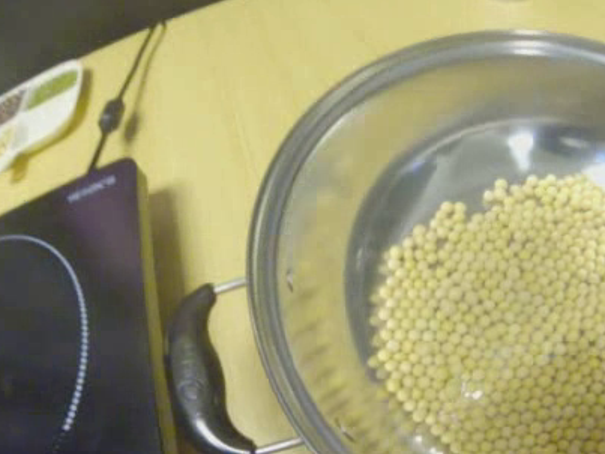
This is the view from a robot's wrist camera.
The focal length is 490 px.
Camera distance of the yellow table at (x=245, y=75)? A rough figure will do. Write numbers in words.
Forty-two centimetres
Next, the distance between the yellow table at (x=245, y=75) and the spot at pixel (x=451, y=384). A rough figure will do. Write numbers in words.
Thirty-four centimetres
Along the viewing direction, how far away is the spot at pixel (x=578, y=405)? A rough figure will do. Write numbers in words.
Nineteen centimetres
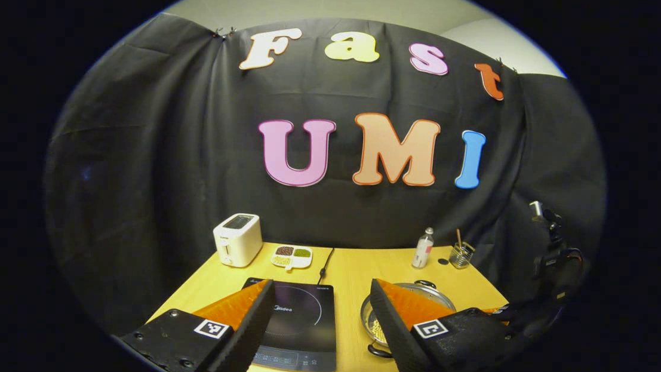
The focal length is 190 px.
Camera distance of the spot at pixel (x=341, y=326)? A rough figure will do. Write numbers in words.
Thirty-five centimetres
Next, the distance between the cooktop at (x=303, y=332) and the spot at pixel (x=307, y=159). A rough figure will do. Write numbers in words.
Sixty-three centimetres
Along the viewing direction, how far away is the cooktop at (x=303, y=332)? A rough figure will do. Write numbers in words.
Twenty-nine centimetres
